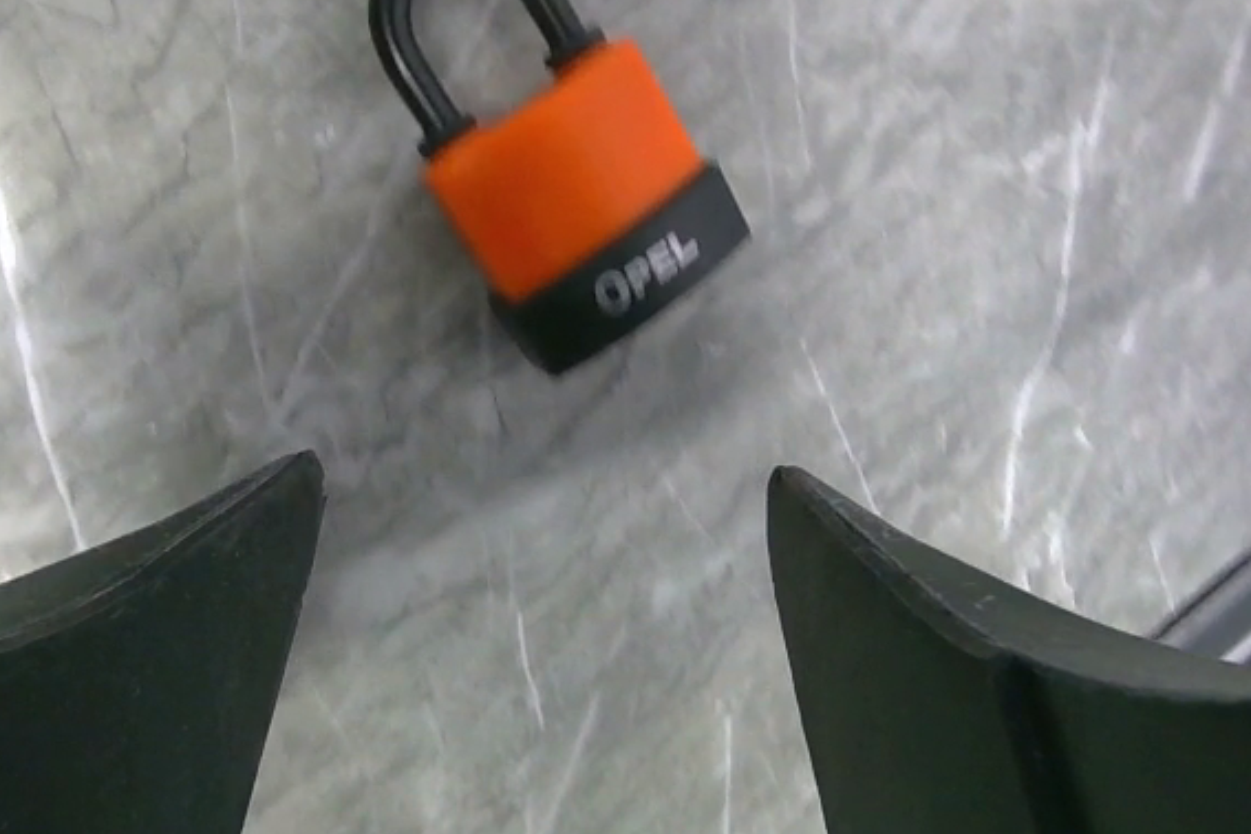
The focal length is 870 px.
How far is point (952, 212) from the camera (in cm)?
20.1
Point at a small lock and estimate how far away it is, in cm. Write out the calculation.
Location: (583, 199)
Edges: (432, 189), (639, 51)
Size in pixels = sqrt((639 - 432)^2 + (189 - 51)^2) = 249 px
Real size ≈ 4.2 cm
Distance = focal length * real size / size in pixels = 870 * 4.2 / 249 = 14.7 cm
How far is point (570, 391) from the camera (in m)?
0.174
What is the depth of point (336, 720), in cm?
17.4
